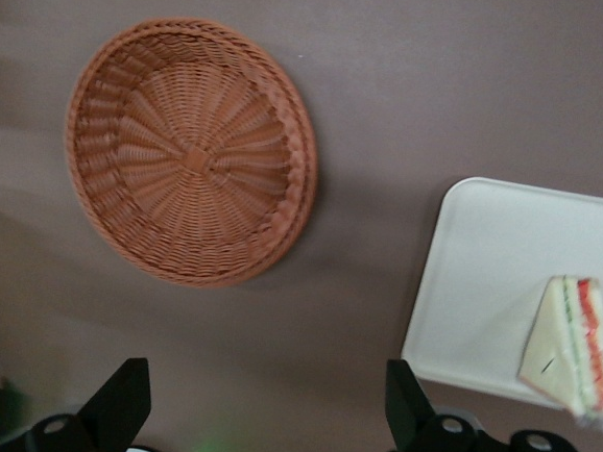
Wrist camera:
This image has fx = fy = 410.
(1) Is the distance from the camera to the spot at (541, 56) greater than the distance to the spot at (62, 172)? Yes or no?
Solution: No.
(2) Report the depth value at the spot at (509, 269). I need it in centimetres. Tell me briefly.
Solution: About 47.1 cm.
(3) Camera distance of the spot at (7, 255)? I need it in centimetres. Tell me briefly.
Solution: About 58.5 cm.
